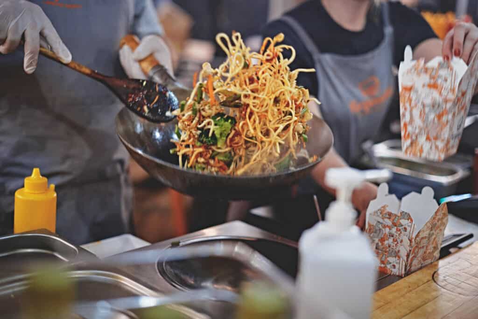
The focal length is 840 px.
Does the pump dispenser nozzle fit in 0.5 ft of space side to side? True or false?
true
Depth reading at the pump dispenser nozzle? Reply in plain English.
About 3.1 ft.
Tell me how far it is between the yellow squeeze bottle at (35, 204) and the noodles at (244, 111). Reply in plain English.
Roughly 1.2 ft in a straight line.
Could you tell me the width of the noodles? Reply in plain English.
The noodles: about 0.8 ft.
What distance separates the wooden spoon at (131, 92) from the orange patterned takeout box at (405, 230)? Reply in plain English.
Best guess: 1.7 ft.
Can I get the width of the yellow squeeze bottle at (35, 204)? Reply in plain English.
Looks like 0.2 ft.
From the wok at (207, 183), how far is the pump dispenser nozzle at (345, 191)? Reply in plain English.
Just about 1.1 ft.
